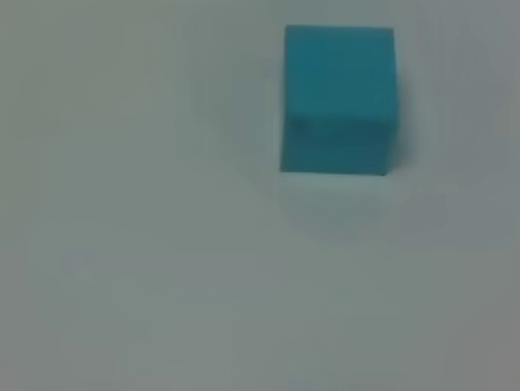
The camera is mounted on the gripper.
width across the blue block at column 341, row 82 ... 3.9 cm
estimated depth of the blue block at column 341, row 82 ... 38.2 cm
